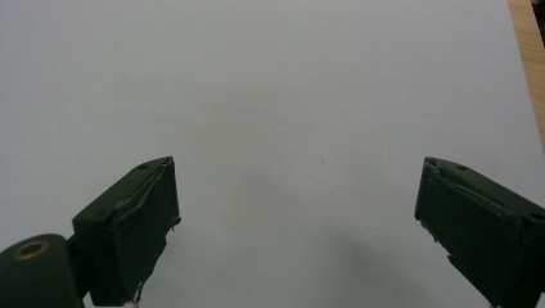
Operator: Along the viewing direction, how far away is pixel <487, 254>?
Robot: Approximately 6.4 cm.
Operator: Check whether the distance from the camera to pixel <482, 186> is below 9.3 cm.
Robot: Yes.
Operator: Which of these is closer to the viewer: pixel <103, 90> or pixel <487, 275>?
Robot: Pixel <487, 275>.
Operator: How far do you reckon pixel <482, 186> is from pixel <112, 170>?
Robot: Approximately 14.9 cm.
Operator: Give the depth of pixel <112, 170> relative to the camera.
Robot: Approximately 13.9 cm.
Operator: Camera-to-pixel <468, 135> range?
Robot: Approximately 15.8 cm.
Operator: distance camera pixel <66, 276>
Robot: Approximately 5.1 cm.
